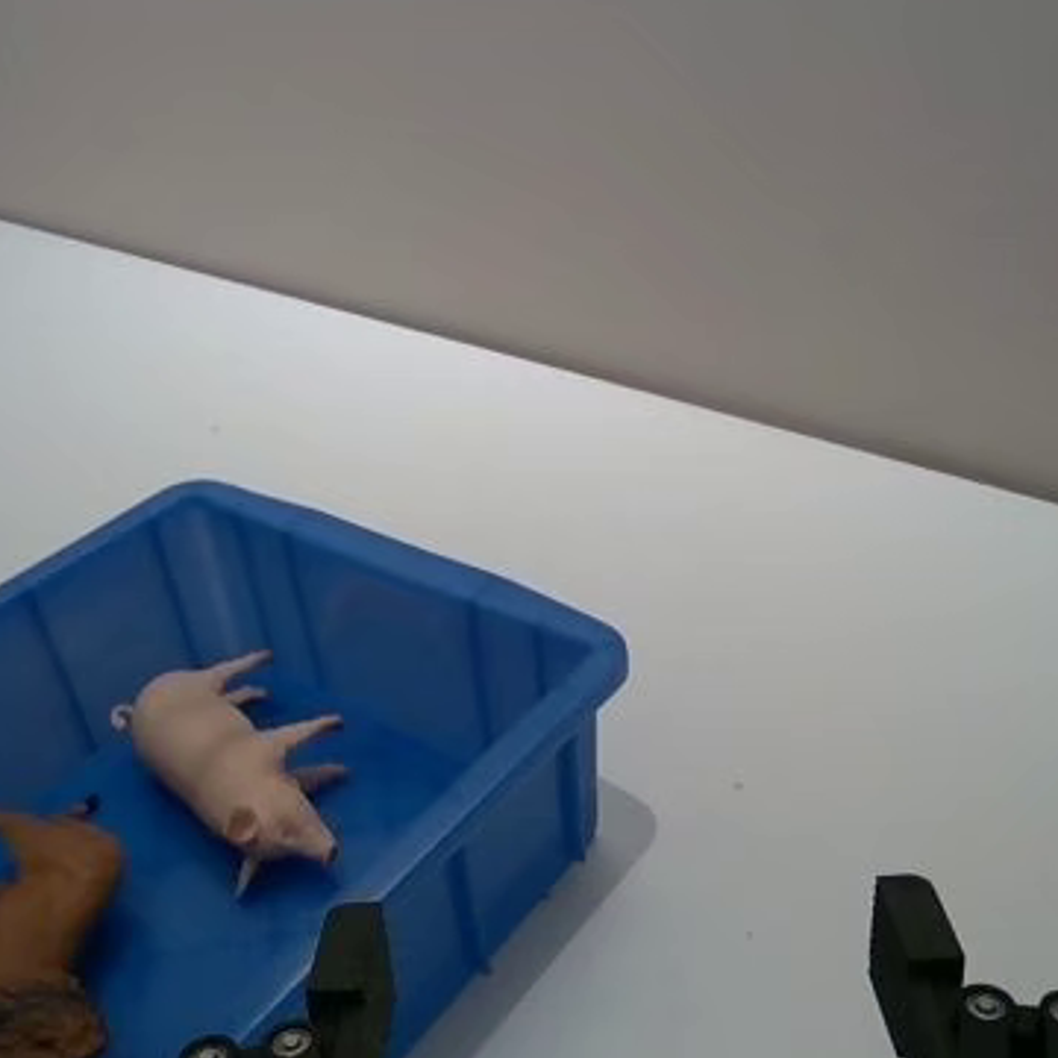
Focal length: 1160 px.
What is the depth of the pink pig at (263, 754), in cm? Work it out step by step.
Real span ~ 4.3 cm
Edge pixels: (192, 807), (310, 720)
Span in pixels = sqrt((310 - 192)**2 + (807 - 720)**2) = 147 px
Distance from the camera = focal length * real span / span in pixels = 1160 * 4.3 / 147 = 33.9 cm
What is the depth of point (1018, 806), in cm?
35.5
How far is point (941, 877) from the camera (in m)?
0.335
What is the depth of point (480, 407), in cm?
57.9
